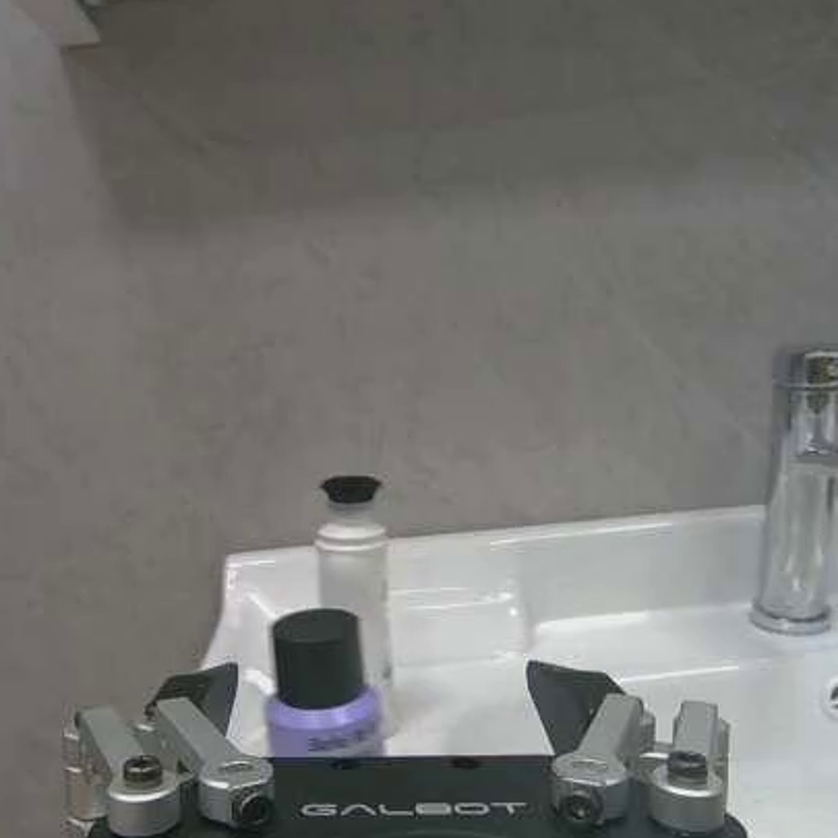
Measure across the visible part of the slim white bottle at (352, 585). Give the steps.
True size ≈ 3.7 cm
Endpoints: (320, 586), (388, 585)
Size in pixels = sqrt((388 - 320)^2 + (586 - 585)^2) = 68 px
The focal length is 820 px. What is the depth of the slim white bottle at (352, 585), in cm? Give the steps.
Distance from the camera = focal length * true size / size in pixels = 820 * 3.7 / 68 = 44.6 cm
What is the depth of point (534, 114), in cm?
54.2
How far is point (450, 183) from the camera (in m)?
0.551
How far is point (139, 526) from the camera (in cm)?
60.2
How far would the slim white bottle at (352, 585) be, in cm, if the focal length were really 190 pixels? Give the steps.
Distance from the camera = focal length * true size / size in pixels = 190 * 3.7 / 68 = 10.3 cm
